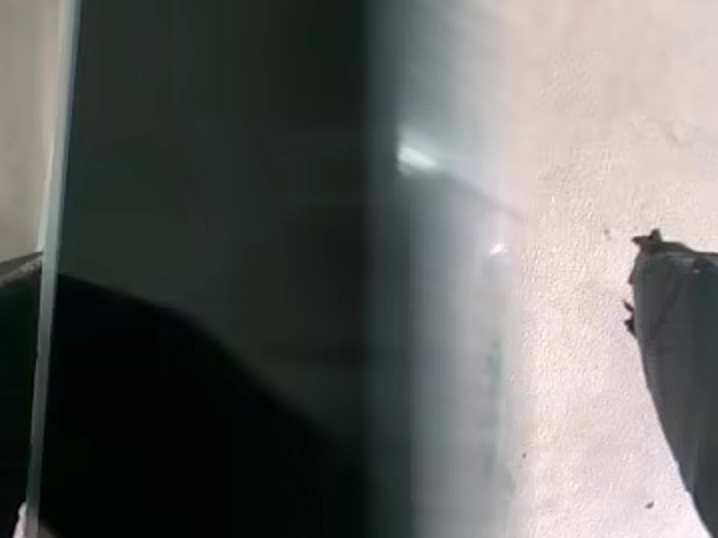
Question: Work out how far the point at 65,73 is from the camera's viewpoint.
Answer: around 10.6 centimetres

Question: Along the camera's optical axis, how much farther is the point at 637,177 than the point at 709,449?
Answer: around 4.4 centimetres

Question: distance from camera to the point at 103,101?
Answer: around 8.8 centimetres

Question: I'm wondering how far the point at 103,101 is from the point at 637,177.
Answer: around 8.7 centimetres

